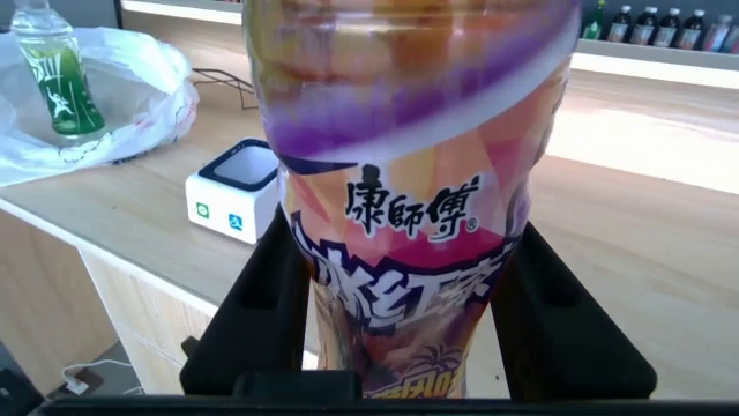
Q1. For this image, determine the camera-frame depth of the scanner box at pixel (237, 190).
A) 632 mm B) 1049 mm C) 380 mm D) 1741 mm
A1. C

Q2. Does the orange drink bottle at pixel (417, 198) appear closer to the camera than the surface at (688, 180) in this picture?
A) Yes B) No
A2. A

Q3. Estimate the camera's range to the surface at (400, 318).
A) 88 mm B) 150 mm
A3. A

